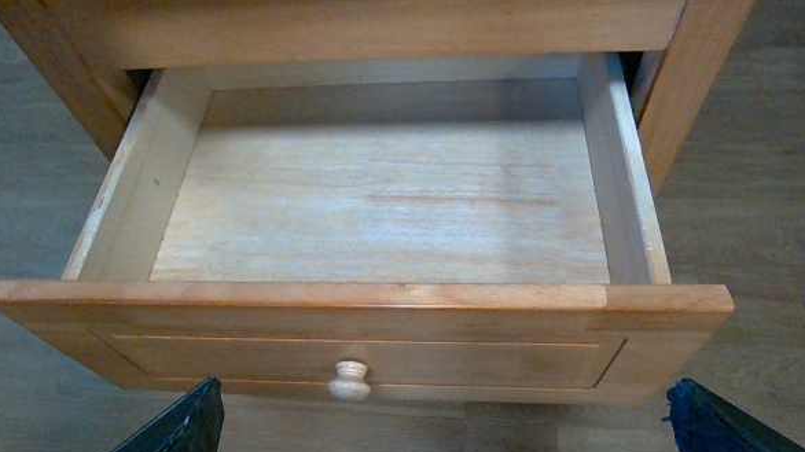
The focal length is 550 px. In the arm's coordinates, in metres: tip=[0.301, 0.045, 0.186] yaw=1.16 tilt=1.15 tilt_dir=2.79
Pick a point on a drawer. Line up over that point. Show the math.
Drawer: pixel (434, 221)
Spot straight below the gripper: below the image
Gap right in the image ≈ -0.003 m
Gap up in the image ≈ 0.228 m
Image right, in the arm's axes = (cos(yaw), sin(yaw)) = (cos(1.16), sin(1.16)) = (0.399, 0.917)
Image up, in the arm's axes = (-sin(yaw), cos(yaw)) = (-0.917, 0.399)
Move = gap right × image right + gap up × image up = -0.003 × (0.399, 0.917) + 0.228 × (-0.917, 0.399) = (-0.210, 0.088) m
Goal = tip + move = (0.301, 0.045) + (-0.210, 0.088) = (0.091, 0.133) m
Distance to move = √((-0.210)² + 0.088²) = 0.228 m
Lined up to begin with (within 0.02 m)? 0.228 ≥ 0.02, so no
